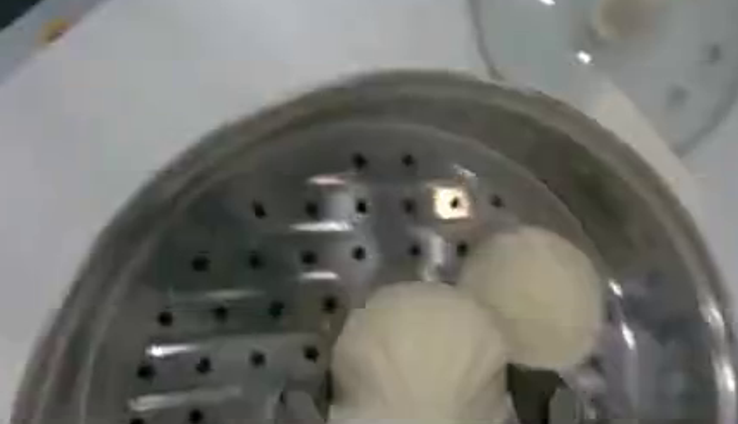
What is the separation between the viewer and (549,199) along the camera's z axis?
0.30m

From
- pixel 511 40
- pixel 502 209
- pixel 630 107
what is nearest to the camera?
pixel 630 107

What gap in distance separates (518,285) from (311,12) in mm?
275

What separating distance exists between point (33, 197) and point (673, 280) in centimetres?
38.4

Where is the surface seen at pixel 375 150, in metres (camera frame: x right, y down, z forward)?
(0.003, -0.029, 0.278)

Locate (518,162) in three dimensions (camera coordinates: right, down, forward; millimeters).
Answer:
(78, -25, 293)

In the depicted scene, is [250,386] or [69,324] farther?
[250,386]

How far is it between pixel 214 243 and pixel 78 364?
7.3 centimetres

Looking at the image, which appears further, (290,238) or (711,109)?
(711,109)

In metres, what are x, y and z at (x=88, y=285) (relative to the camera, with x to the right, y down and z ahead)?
(-0.089, 0.023, 0.181)

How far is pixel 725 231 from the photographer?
503 mm

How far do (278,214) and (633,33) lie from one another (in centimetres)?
36.5

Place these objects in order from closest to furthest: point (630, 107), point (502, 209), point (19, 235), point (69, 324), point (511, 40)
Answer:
point (69, 324), point (630, 107), point (502, 209), point (19, 235), point (511, 40)

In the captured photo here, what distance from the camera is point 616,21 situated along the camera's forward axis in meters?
0.46

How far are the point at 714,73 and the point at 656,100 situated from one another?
71mm

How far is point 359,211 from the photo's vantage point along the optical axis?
0.28m

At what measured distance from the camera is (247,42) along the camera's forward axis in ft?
1.37

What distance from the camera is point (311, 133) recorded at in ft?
0.88

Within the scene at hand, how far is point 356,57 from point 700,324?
30.0 cm

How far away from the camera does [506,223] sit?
295 millimetres

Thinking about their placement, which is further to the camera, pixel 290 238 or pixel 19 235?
pixel 19 235

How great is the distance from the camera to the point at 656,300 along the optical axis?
0.27 meters

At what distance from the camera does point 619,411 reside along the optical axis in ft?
0.98
